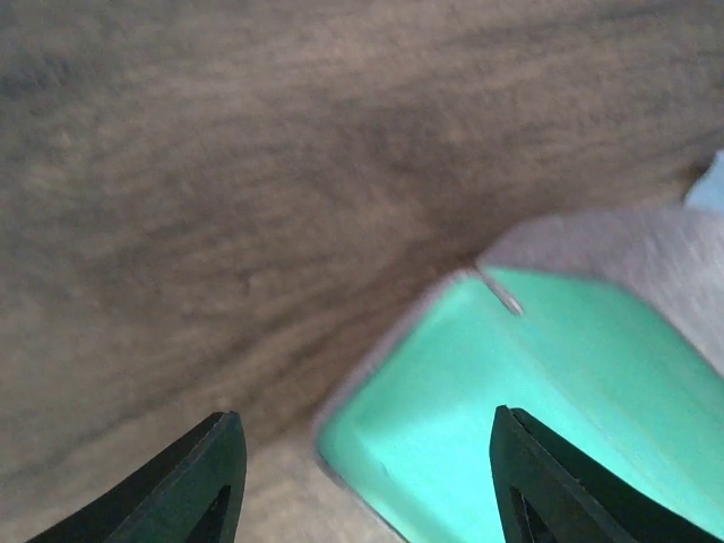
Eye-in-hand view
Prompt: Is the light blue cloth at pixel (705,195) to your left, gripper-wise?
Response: no

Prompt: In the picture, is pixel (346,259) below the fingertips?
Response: no

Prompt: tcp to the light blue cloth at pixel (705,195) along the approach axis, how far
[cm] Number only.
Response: 8.0

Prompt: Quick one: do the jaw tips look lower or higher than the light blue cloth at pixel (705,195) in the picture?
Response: lower

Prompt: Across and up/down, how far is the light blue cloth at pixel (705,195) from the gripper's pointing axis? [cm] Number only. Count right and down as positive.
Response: (11.9, -3.2)

